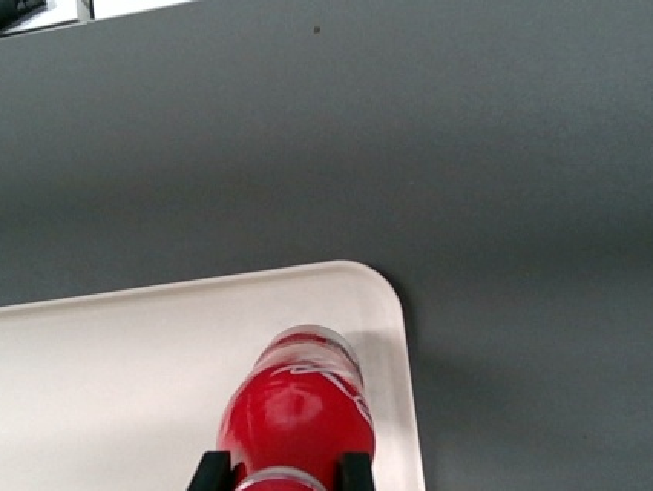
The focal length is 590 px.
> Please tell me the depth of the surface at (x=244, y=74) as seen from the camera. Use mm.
Around 366 millimetres.
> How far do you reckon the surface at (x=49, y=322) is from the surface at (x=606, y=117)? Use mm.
Around 351 millimetres.
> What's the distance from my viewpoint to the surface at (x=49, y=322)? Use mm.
Around 361 millimetres.
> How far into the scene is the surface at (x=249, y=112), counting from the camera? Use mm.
Around 363 millimetres.
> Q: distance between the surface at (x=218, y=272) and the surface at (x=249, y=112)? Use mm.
Around 98 millimetres.
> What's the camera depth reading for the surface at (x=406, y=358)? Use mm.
Around 331 millimetres.
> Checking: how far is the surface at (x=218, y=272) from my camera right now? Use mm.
Around 353 millimetres.
